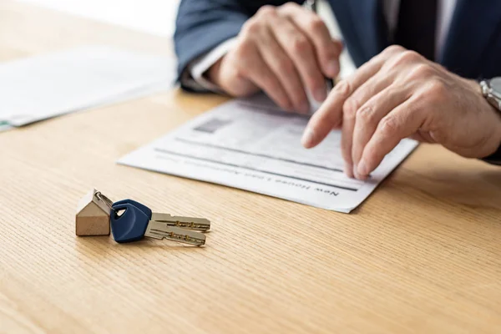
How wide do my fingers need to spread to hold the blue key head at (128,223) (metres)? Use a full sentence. The estimated width of the blue key head at (128,223) is 0.029 metres.
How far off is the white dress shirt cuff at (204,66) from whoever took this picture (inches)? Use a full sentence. Looking through the camera, the white dress shirt cuff at (204,66) is about 39.8 inches away.
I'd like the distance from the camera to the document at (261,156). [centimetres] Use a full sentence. Looking through the camera, the document at (261,156) is about 82.5 centimetres away.
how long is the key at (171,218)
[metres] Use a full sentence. In the real world, the longest dimension of the key at (171,218) is about 0.071 metres.
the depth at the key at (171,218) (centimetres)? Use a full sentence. The key at (171,218) has a depth from the camera of 69.8 centimetres.
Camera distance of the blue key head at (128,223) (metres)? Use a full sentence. The blue key head at (128,223) has a depth from the camera of 0.681 metres.
